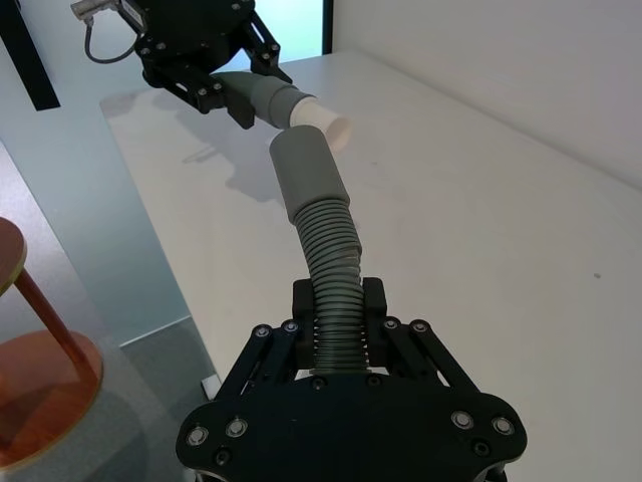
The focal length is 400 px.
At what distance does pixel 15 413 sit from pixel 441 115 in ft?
4.74

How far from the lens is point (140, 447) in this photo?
3.721 ft

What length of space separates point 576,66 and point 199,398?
1.24m

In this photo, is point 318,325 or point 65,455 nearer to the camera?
point 318,325

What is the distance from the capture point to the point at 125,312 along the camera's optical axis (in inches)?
50.49

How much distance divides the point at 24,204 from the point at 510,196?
7.607 ft

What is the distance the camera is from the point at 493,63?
53.0cm

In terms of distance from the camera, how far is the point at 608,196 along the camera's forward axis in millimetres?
404

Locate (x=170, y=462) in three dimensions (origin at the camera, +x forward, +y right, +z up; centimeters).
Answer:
(109.7, -42.9, -62.6)

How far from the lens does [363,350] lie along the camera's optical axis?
160 mm

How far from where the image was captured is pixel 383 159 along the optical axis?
0.48 m

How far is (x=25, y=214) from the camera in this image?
1.93 meters

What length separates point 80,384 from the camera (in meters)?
1.27

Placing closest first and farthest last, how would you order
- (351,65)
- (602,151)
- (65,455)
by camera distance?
1. (602,151)
2. (351,65)
3. (65,455)

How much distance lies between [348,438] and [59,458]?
140.9 centimetres

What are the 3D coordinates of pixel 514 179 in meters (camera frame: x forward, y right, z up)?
(0.438, 0.214, 0.068)

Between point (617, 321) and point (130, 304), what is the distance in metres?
1.30

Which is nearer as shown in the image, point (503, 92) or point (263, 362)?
point (263, 362)

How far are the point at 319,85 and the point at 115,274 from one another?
85.2cm

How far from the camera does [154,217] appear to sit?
404 mm

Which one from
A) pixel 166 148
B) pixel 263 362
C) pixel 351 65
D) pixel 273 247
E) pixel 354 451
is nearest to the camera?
pixel 354 451

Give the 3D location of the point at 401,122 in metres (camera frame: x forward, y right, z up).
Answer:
(0.560, 0.113, 0.168)

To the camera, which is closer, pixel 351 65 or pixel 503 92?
pixel 503 92
